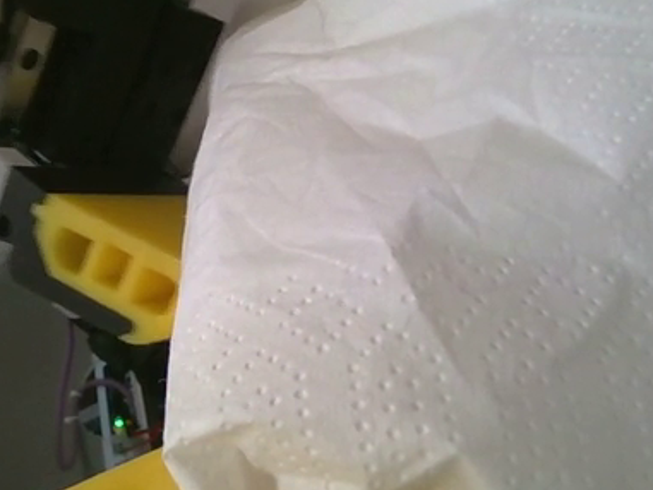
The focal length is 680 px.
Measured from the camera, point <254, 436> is 7 centimetres away.
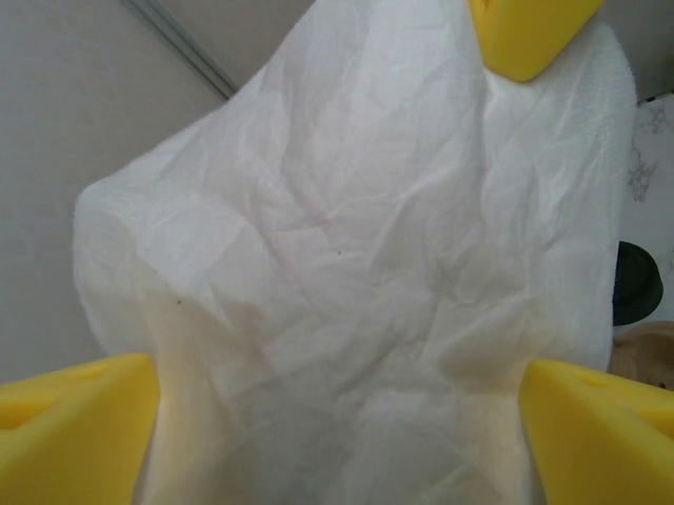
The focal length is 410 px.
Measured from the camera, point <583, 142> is 10 centimetres away.
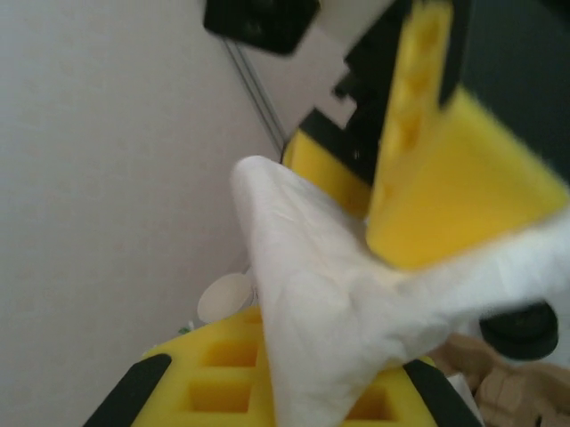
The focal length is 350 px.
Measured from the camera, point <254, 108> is 91 centimetres away.
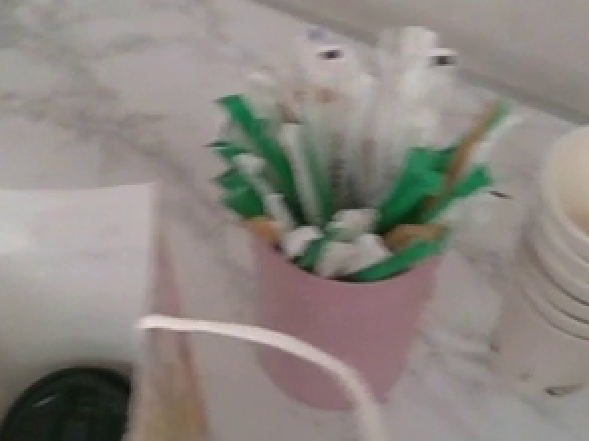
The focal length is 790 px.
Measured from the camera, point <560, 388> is 51 centimetres away.
